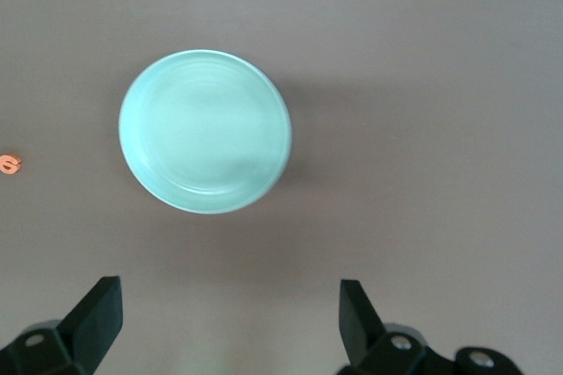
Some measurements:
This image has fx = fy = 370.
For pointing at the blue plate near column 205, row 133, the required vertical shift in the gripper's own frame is up.
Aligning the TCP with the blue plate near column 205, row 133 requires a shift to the left.
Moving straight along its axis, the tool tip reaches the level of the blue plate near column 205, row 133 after 11.8 inches.
